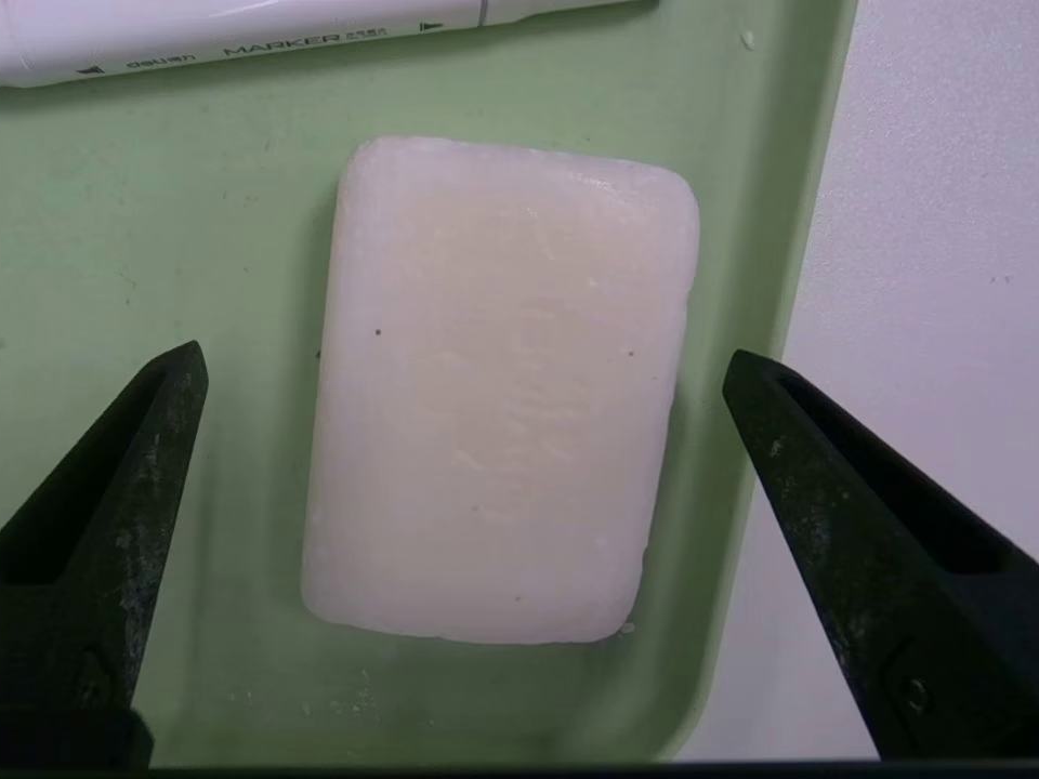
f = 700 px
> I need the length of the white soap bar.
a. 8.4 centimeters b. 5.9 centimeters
a
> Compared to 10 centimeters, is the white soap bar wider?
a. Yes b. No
b
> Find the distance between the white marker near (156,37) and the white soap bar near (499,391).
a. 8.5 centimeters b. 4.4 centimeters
a
